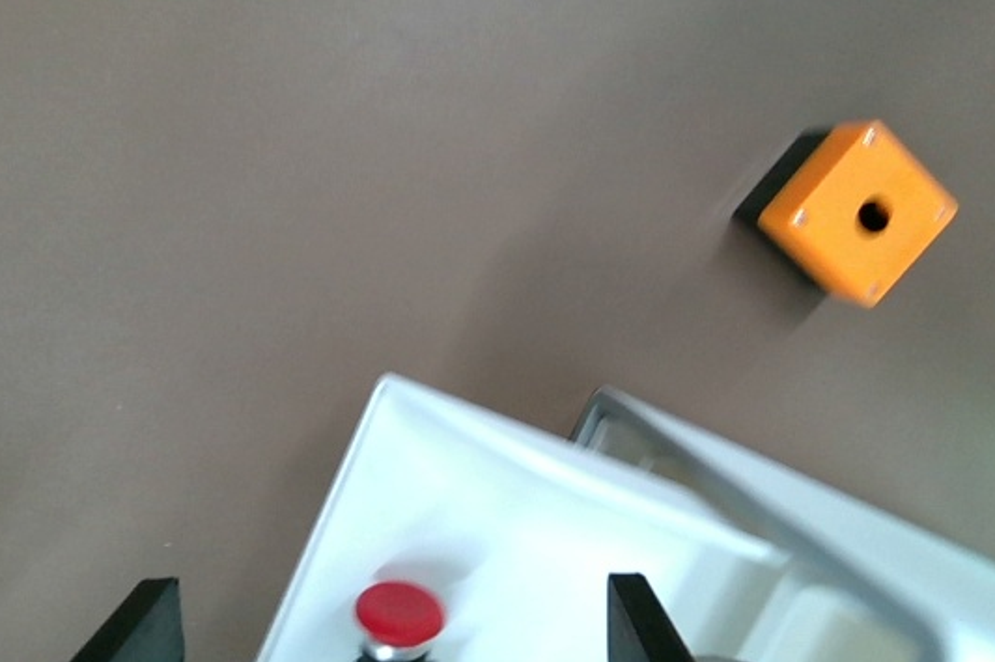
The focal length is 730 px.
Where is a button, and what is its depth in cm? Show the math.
Location: (398, 616)
Edge pixels: (355, 616), (445, 616)
Size in pixels = 445 - 355 = 90 px
Actual size ≈ 3.7 cm
Distance = focal length × actual size / size in pixels = 730 × 3.7 / 90 = 30.0 cm
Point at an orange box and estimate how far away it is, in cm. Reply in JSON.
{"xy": [855, 213], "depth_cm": 40.3}
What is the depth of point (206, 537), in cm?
46.4
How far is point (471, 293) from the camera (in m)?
0.450
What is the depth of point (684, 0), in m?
0.427
